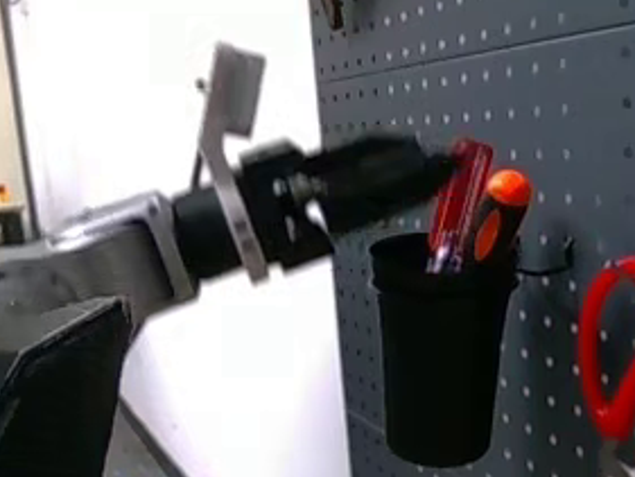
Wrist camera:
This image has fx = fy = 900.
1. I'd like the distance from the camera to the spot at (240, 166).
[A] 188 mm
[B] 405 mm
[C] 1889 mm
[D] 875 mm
B
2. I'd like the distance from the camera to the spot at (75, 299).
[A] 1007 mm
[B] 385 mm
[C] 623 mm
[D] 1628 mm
B
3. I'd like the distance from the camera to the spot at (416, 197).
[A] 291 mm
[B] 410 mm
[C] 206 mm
B
